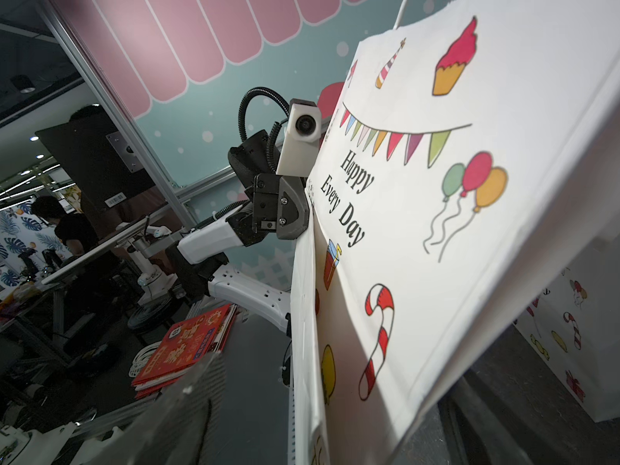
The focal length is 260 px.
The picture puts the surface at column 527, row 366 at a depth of 0.41 m.
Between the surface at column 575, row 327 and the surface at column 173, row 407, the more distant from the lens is the surface at column 575, row 327.
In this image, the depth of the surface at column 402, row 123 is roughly 0.12 m.
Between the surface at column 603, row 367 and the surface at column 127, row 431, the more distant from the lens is the surface at column 603, row 367.
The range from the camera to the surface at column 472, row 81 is 0.07 m.
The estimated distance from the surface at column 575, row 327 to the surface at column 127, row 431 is 0.43 m.
